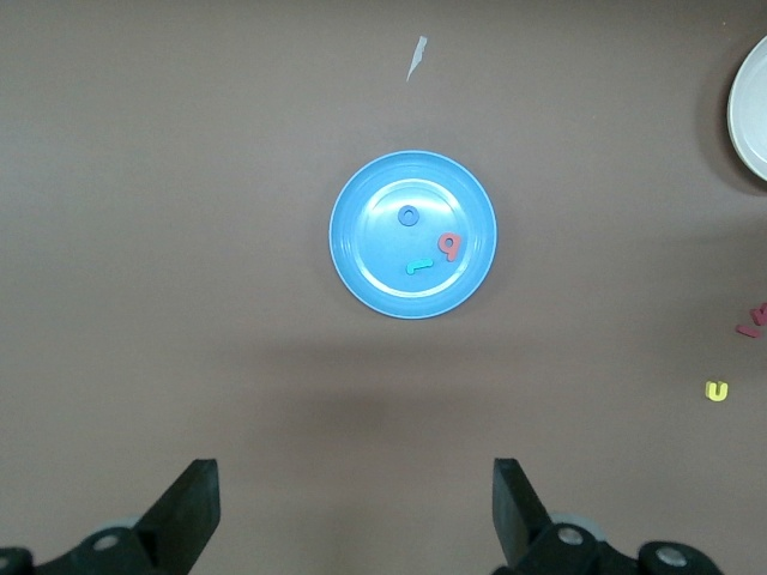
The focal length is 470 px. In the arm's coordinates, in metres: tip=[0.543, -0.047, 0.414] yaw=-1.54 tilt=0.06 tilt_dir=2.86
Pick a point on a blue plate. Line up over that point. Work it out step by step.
Blue plate: at (414, 232)
Spot straight below the gripper: (385, 295)
Error right in the picture ≈ 0.035 m
Error up in the picture ≈ 0.076 m
Picture right, in the arm's axes = (cos(yaw), sin(yaw)) = (cos(-1.54), sin(-1.54)) = (0.031, -1.000)
Picture up, in the arm's axes = (-sin(yaw), cos(yaw)) = (1.000, 0.031)
Move = error right · picture right + error up · picture up = 0.035 · (0.031, -1.000) + 0.076 · (1.000, 0.031) = (0.077, -0.033) m
New position = tip + move = (0.543, -0.047) + (0.077, -0.033) = (0.620, -0.080) m
Length of the move = √(0.077² + (-0.033)²) = 0.084 m
Lined up before the move (within 0.02 m)? 0.084 ≥ 0.02, so no
